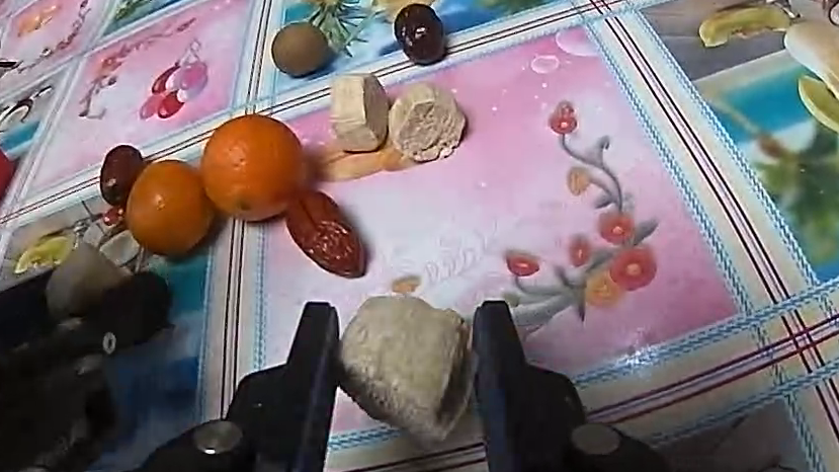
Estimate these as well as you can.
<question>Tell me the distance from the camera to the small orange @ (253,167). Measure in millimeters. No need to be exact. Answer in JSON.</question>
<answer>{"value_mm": 172}</answer>
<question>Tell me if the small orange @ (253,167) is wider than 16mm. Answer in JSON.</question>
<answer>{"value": true}</answer>
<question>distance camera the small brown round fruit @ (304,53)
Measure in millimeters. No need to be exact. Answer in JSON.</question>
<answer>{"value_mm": 233}</answer>
